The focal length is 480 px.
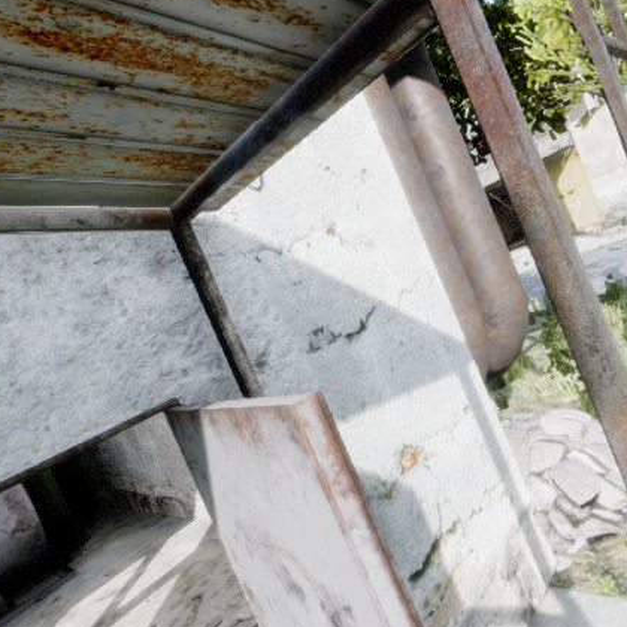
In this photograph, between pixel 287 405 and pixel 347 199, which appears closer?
pixel 287 405

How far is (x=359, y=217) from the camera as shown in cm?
291

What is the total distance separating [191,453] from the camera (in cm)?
182

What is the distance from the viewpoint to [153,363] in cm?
197

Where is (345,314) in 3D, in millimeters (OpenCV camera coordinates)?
(190, 1, 2651)

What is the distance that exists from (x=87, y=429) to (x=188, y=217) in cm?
87

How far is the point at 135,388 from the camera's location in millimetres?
1912

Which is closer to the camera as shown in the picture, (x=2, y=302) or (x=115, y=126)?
(x=115, y=126)

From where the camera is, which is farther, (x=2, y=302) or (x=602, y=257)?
(x=602, y=257)

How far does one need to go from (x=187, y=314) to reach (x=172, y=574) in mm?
5094

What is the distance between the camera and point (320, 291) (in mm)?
2579

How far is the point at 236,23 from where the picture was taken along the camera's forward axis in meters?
1.08

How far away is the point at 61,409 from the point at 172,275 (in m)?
0.66

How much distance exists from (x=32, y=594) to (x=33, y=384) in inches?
301

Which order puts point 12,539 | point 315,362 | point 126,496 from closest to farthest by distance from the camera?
point 315,362, point 12,539, point 126,496

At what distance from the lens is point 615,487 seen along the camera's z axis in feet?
11.7

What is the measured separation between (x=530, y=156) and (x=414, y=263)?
7.21 ft

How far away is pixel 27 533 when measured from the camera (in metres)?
7.19

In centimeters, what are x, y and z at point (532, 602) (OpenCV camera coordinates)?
(144, 189, 304)

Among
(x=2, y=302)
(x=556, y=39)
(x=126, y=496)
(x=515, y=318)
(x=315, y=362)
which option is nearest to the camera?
(x=2, y=302)

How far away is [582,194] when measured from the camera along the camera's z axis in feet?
72.4

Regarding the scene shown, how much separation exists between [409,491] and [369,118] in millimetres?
2400

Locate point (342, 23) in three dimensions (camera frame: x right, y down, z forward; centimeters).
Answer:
(8, -71, 115)
